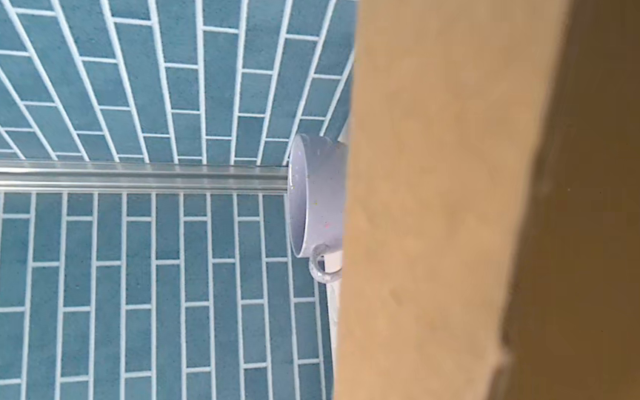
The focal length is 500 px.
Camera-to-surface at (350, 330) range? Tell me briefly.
2.8 inches or so.
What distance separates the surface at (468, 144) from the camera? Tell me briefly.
It's about 1.9 inches away.
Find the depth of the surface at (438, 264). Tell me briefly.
2.1 inches from the camera.
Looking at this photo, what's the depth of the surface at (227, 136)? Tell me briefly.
The camera is 29.3 inches from the surface at (227, 136).
